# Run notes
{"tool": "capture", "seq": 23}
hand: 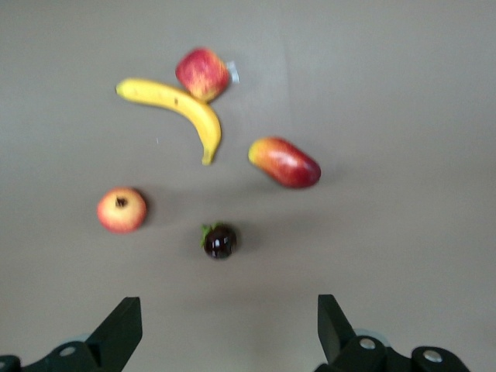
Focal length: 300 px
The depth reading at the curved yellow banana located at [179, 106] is 46.8 cm.
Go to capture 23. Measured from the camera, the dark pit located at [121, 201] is 47.9 cm away.
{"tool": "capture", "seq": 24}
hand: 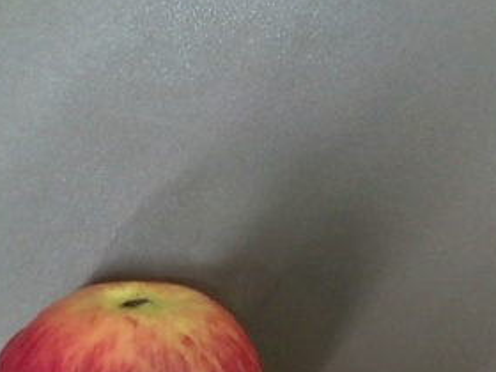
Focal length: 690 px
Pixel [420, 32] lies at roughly 20.4 cm from the camera.
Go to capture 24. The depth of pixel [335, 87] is 20.4 cm.
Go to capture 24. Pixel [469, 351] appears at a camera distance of 21.4 cm.
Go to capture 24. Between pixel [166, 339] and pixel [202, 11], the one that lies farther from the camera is pixel [202, 11].
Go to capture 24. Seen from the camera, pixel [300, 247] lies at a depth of 20.9 cm.
